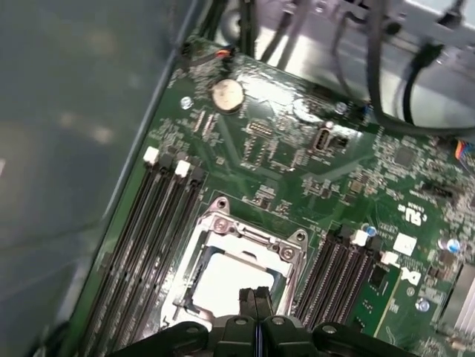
Scrolling through this picture from its upper end, which of the coin battery at pixel 228,94 or the cpu do you come across first?
(A) the cpu (B) the coin battery
Answer: B
If this photo were turned upside down, which would then appear higher in it: the cpu or the coin battery at pixel 228,94?
(A) the coin battery (B) the cpu
Answer: B
